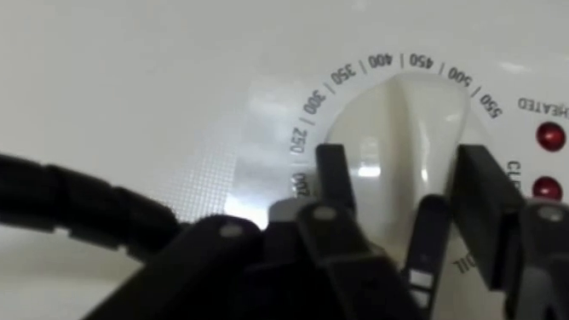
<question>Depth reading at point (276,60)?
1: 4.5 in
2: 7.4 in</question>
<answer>2: 7.4 in</answer>
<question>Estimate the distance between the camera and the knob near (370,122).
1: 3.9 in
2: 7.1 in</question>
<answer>2: 7.1 in</answer>
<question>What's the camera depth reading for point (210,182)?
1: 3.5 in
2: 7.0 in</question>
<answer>2: 7.0 in</answer>
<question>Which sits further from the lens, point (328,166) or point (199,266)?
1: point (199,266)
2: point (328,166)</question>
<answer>2: point (328,166)</answer>
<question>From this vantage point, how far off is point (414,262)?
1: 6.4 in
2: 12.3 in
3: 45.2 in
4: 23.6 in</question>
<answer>1: 6.4 in</answer>
